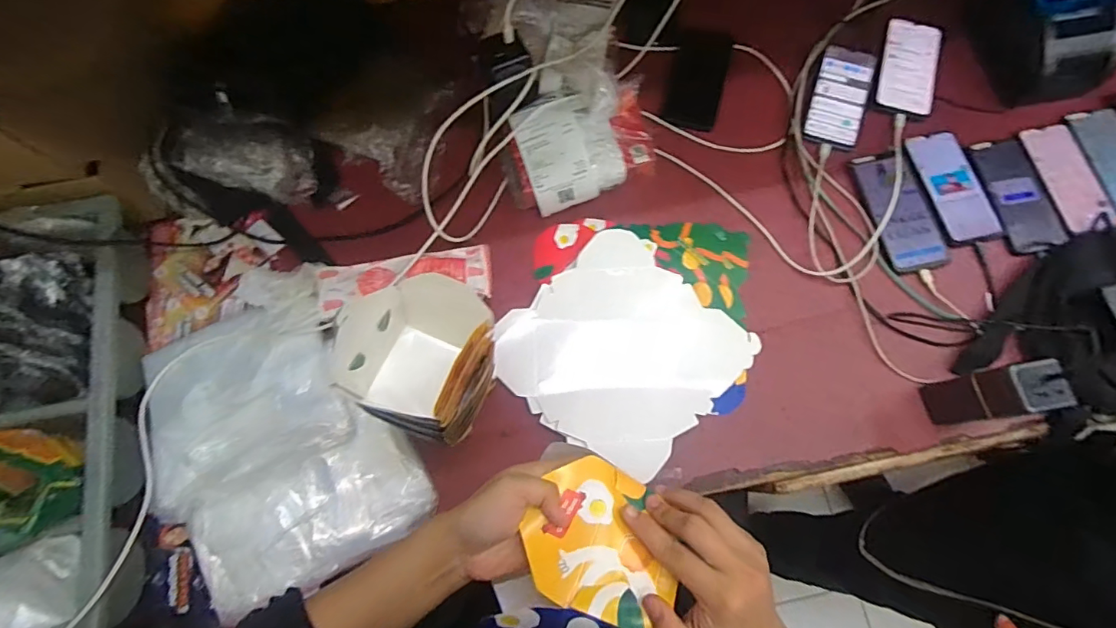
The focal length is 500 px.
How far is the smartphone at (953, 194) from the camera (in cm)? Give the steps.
Edges: (928, 135), (980, 240)
True span across the view ≈ 15.8 cm
Span in the image = √((980 − 928)² + (240 − 135)²) = 117 px
Depth = focal length × true span ÷ span in the image = 500 × 15.8 ÷ 117 = 67.5 cm
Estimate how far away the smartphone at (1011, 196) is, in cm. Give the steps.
Edges: (993, 142), (1043, 251)
True span across the view ≈ 16.0 cm
Span in the image = √((1043 − 993)² + (251 − 142)²) = 120 px
Depth = focal length × true span ÷ span in the image = 500 × 16.0 ÷ 120 = 66.7 cm
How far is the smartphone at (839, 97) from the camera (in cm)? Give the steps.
Edges: (851, 49), (826, 143)
True span across the view ≈ 13.9 cm
Span in the image = √((851 − 826)² + (143 − 49)²) = 97 px
Depth = focal length × true span ÷ span in the image = 500 × 13.9 ÷ 97 = 71.6 cm
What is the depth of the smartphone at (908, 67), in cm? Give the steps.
Edges: (917, 23), (901, 112)
True span across the view ≈ 13.1 cm
Span in the image = √((917 − 901)² + (112 − 23)²) = 90 px
Depth = focal length × true span ÷ span in the image = 500 × 13.1 ÷ 90 = 72.8 cm
